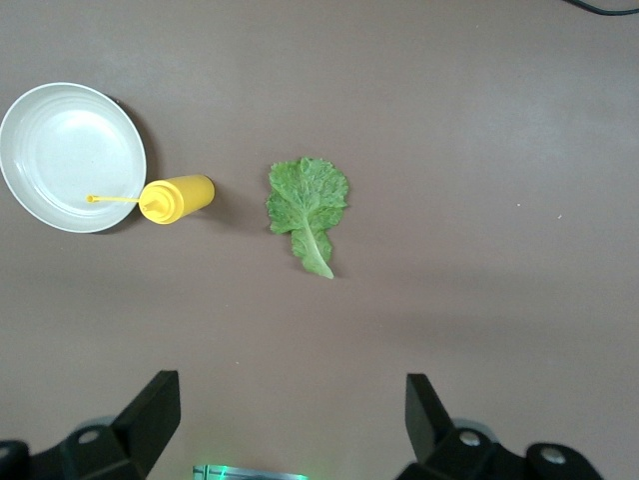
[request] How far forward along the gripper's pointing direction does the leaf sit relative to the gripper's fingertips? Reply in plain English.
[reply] 38.7 cm or so.
